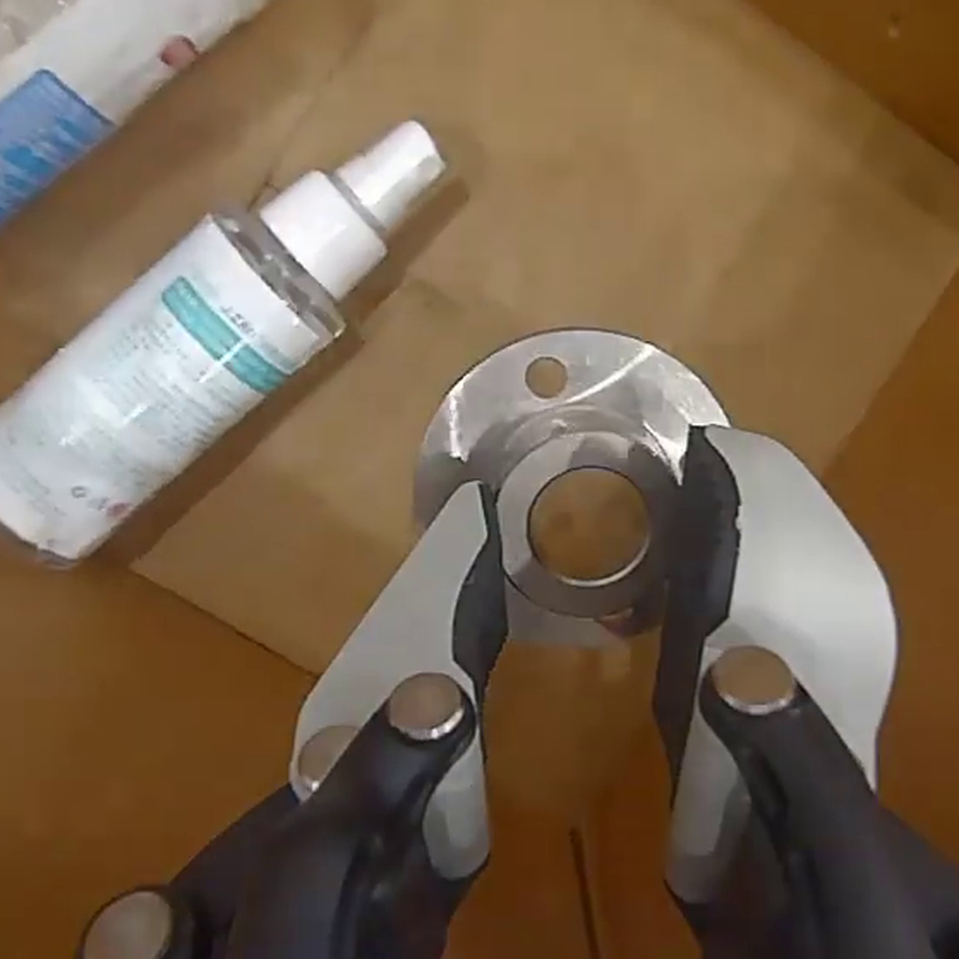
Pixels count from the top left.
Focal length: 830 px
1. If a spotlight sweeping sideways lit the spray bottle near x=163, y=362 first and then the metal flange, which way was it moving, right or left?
right
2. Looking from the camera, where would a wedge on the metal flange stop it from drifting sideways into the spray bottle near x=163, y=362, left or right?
left
